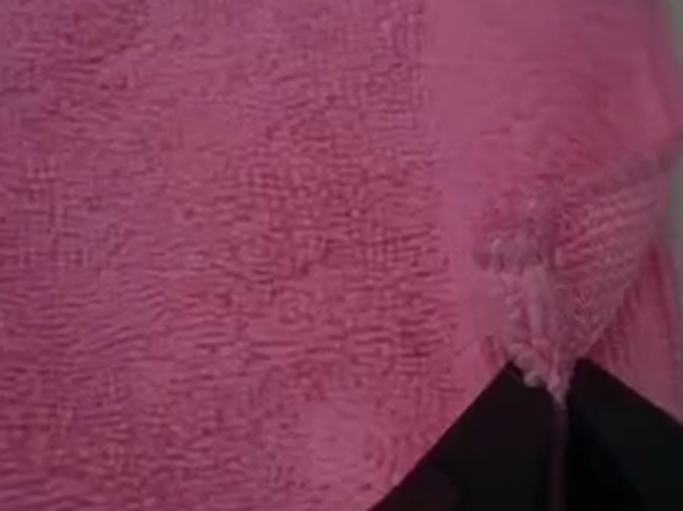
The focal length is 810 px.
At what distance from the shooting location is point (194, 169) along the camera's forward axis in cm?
15.4

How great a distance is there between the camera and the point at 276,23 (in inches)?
6.17

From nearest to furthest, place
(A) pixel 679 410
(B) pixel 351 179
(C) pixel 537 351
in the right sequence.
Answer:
1. (C) pixel 537 351
2. (A) pixel 679 410
3. (B) pixel 351 179

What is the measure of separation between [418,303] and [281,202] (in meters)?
0.031

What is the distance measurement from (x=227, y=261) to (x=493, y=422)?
3.02 inches

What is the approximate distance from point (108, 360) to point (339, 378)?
0.136ft

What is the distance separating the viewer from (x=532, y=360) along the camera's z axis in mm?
98

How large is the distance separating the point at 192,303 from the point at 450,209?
4.8 cm

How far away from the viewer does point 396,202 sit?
0.142 metres

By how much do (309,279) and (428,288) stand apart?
2.1 cm

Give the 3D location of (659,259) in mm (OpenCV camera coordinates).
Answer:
(54, 1, 129)

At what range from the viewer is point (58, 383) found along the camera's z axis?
0.493 feet

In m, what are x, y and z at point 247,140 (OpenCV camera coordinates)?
(-0.016, -0.021, 0.153)

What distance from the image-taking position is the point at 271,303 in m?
0.144

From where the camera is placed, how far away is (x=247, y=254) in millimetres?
147

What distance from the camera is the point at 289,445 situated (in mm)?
137

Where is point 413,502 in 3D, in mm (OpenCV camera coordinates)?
(6, 20, 66)

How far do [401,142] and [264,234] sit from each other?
1.15 inches

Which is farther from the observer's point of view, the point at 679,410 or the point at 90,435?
the point at 90,435

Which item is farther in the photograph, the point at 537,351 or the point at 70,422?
the point at 70,422

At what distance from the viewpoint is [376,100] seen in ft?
0.483

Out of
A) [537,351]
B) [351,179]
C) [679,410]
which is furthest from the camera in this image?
[351,179]

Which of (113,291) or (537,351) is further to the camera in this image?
(113,291)
